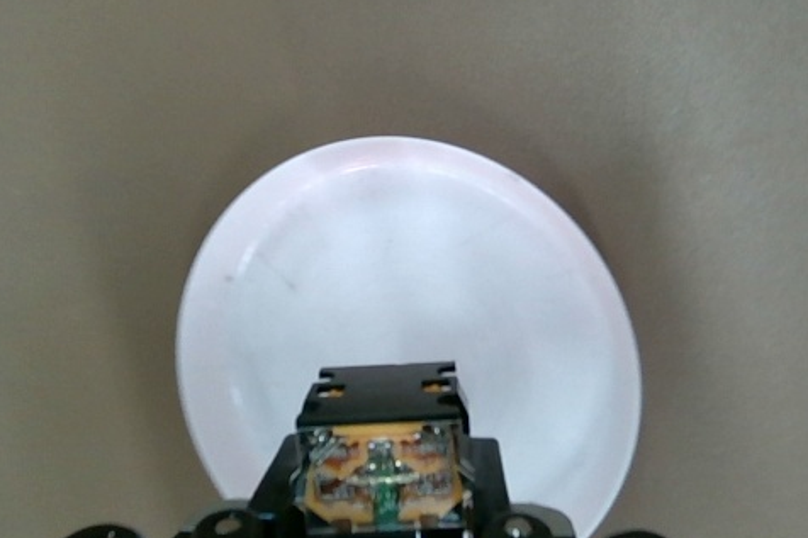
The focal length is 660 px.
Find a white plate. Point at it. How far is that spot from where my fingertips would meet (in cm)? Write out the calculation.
Where the fingertips would meet: at (395, 477), depth ≈ 16.4 cm
White plate: at (375, 248), depth ≈ 25.8 cm
Ahead = object depth − fingertip depth = 25.8 − 16.4 = 9.4 cm
Right of the fingertips ≈ -1.4 cm
Down from the fingertips ≈ -5.6 cm
Total distance = √(ahead² + right² + down²) = √(9.4² + (-1.4)² + (-5.6)²) = 11.0 cm
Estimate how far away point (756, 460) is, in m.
0.238
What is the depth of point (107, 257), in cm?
29.9
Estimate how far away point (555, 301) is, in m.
0.242
